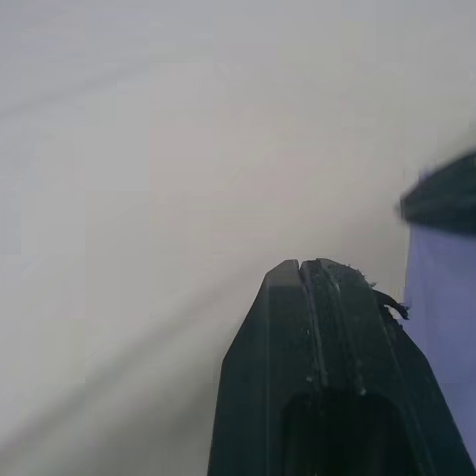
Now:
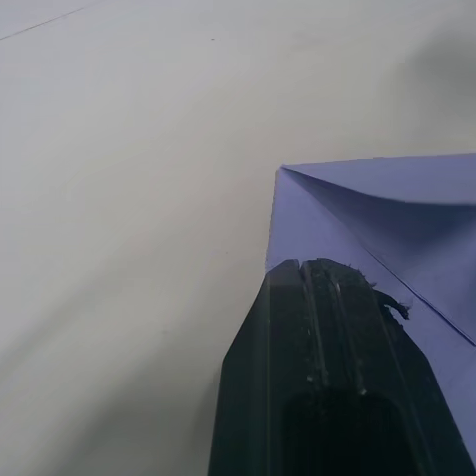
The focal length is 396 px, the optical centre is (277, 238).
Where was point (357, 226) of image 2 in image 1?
[469, 249]
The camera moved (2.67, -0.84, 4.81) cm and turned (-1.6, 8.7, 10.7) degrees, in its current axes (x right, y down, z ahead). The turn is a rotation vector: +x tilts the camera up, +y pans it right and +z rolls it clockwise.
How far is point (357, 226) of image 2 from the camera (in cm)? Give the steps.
In image 1: (469, 249)
Lens distortion: small
Without the rotation = (469, 249) rotated by (1.6, -8.7, -10.7) degrees = (398, 209)
Shift in x = 398 − 357 = 41 px
Pixels from centre = 398 − 277 = 121 px
Depth = (focal length × move right − pixels from centre × move ahead) / shift = (396 × 2.67 − 121 × 4.81) / 41 = (1057.32 − 582.01) / 41 = 475.31 / 41 = 11.6 cm
